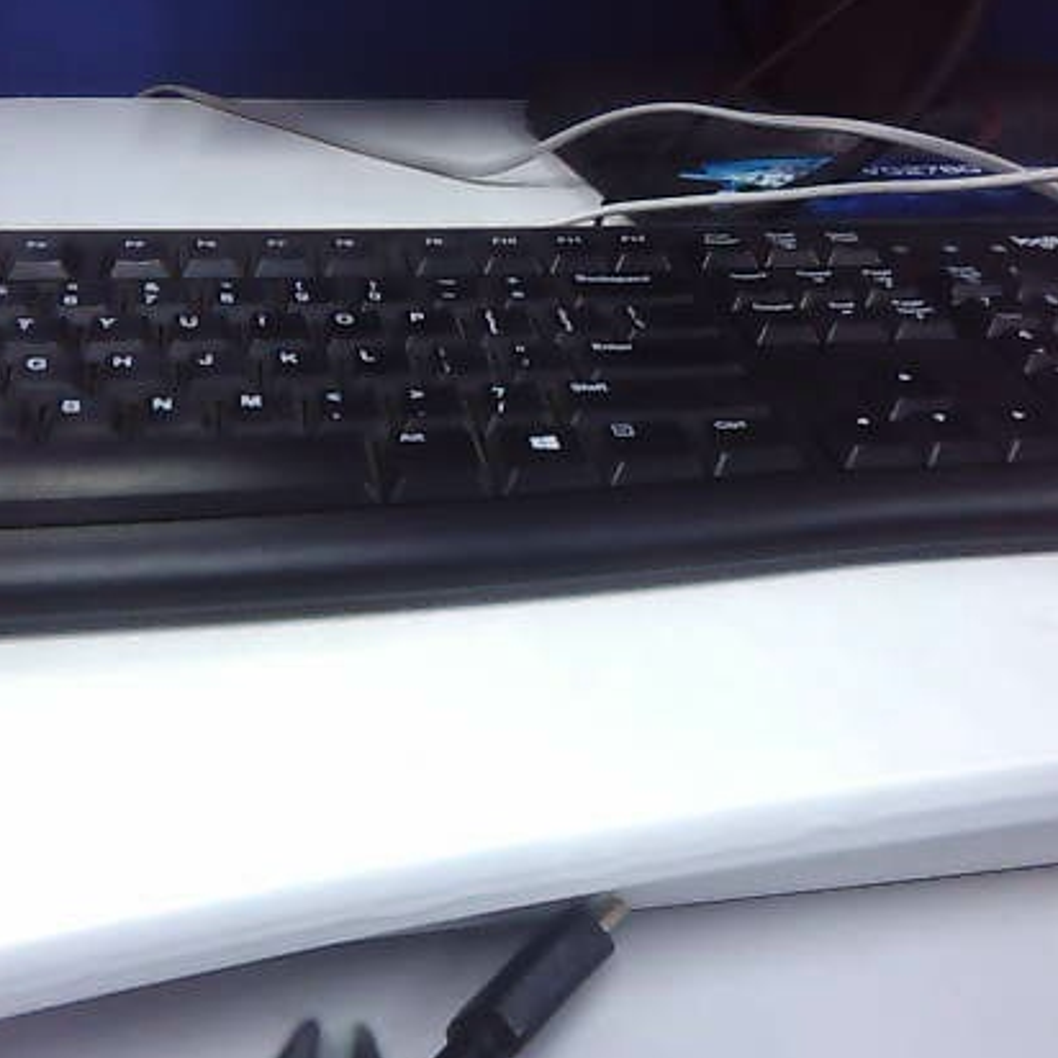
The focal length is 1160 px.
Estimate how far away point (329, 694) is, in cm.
22.2
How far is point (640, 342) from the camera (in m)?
0.29
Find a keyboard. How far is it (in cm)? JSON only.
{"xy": [86, 430], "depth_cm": 25.0}
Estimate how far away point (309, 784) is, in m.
0.20
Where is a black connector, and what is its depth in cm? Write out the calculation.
Position in the image: (509, 1013)
Edges: (484, 986), (533, 1035)
Span in pixels = sqrt((533 - 484)**2 + (1035 - 986)**2) = 69 px
Real span ~ 1.2 cm
Distance = focal length * real span / span in pixels = 1160 * 1.2 / 69 = 20.2 cm
